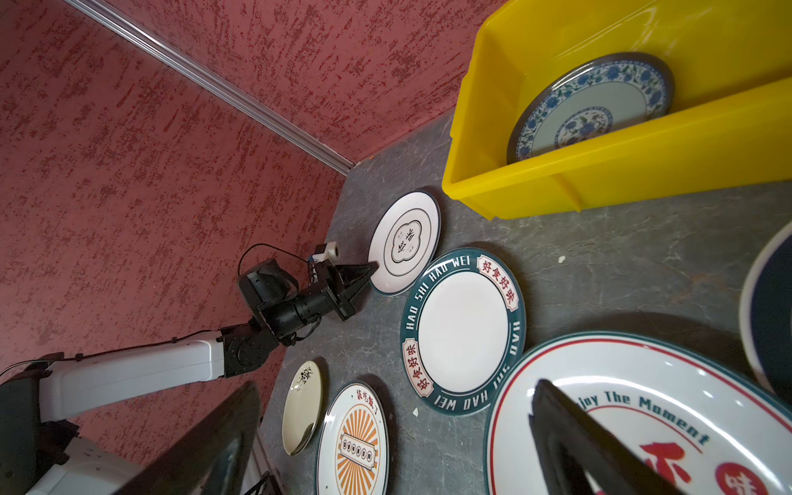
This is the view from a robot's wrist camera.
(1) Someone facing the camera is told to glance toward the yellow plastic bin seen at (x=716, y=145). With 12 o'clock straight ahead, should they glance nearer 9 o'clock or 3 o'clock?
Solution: 9 o'clock
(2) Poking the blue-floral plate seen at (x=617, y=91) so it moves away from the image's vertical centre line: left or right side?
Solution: left
